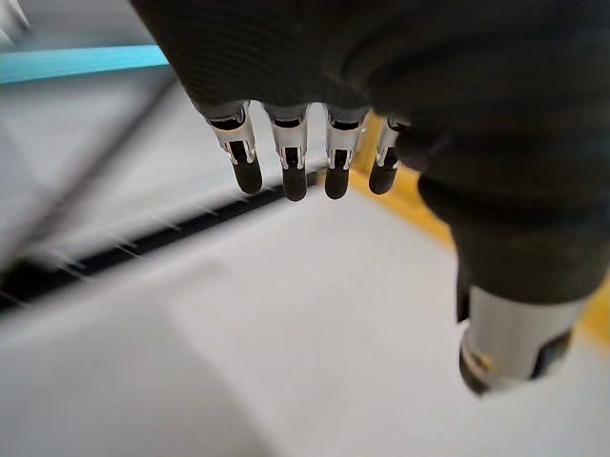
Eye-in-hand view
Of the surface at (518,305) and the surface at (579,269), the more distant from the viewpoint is the surface at (518,305).
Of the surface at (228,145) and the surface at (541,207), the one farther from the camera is the surface at (228,145).
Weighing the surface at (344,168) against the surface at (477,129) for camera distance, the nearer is the surface at (477,129).
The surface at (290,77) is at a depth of 2.5 inches.
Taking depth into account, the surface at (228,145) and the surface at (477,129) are 5.3 inches apart.
